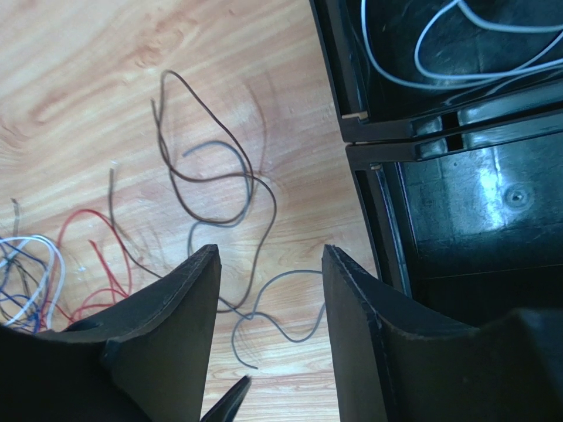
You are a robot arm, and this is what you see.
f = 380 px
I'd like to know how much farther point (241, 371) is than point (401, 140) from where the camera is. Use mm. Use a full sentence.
The extra depth of point (241, 371) over point (401, 140) is 170mm.
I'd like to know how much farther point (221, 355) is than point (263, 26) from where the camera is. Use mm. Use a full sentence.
The extra depth of point (221, 355) over point (263, 26) is 103mm.
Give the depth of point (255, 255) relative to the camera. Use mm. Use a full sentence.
The distance from the camera to point (255, 255) is 308mm.
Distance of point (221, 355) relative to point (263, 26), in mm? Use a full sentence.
In the real scene, point (263, 26) and point (221, 355) are separated by 283mm, point to point.
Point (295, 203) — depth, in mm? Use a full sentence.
Looking through the camera, point (295, 203) is about 283mm away.
